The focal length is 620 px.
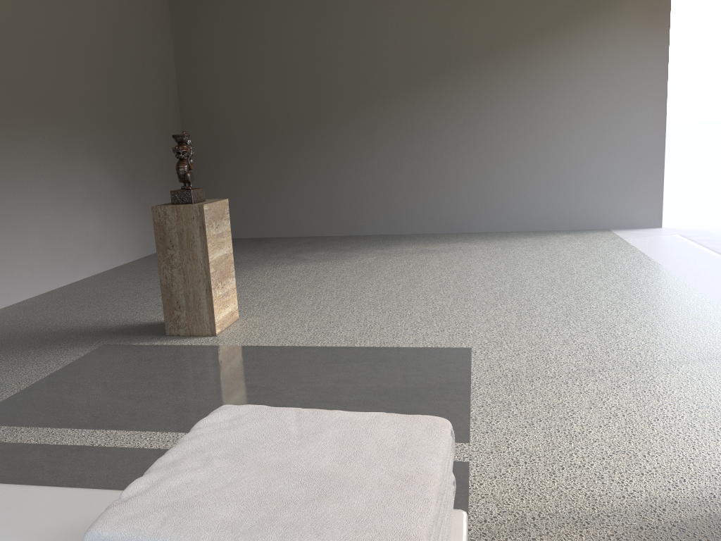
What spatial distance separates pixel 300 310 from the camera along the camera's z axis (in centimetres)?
374

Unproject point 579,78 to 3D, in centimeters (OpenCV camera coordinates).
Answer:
(209, -178, 598)

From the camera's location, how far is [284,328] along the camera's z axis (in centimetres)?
338

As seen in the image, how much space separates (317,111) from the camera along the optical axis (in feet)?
21.3

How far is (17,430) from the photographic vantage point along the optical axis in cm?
227

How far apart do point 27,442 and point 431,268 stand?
314 cm

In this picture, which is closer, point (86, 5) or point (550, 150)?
point (86, 5)

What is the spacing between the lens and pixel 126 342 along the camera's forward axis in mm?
3273

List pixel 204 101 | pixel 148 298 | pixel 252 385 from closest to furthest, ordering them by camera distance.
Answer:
pixel 252 385
pixel 148 298
pixel 204 101

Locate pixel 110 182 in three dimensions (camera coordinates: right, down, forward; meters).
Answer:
(-2.18, -0.71, 5.46)

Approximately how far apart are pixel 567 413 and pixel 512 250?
3258mm

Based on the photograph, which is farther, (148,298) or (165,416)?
(148,298)

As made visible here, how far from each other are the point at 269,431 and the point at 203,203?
8.78 ft

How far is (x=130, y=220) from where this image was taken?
576 cm

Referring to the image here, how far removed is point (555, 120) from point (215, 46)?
3557 millimetres

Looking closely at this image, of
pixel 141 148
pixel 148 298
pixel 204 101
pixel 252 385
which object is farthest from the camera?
pixel 204 101

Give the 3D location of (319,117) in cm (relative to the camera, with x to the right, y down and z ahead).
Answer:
(-43, -153, 650)

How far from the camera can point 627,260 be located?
468 centimetres

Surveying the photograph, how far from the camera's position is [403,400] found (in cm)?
236

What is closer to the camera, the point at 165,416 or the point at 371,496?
the point at 371,496

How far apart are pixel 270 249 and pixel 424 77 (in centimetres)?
230

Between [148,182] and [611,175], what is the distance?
14.8 ft

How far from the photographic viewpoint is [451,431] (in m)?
0.77
